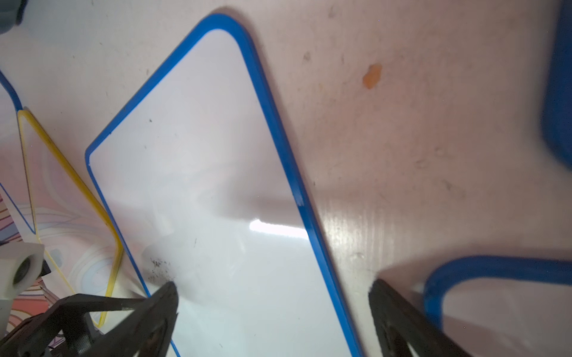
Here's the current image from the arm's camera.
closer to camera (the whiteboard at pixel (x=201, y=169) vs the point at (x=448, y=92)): the point at (x=448, y=92)
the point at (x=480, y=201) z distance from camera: 7.4 cm
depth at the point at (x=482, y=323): 8.4 cm
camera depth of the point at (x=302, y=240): 11.5 cm
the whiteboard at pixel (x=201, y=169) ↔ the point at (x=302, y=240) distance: 7.7 cm
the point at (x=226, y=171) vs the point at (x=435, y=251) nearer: the point at (x=435, y=251)
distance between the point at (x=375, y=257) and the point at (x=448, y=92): 7.1 cm
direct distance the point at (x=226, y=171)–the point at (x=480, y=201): 11.8 cm
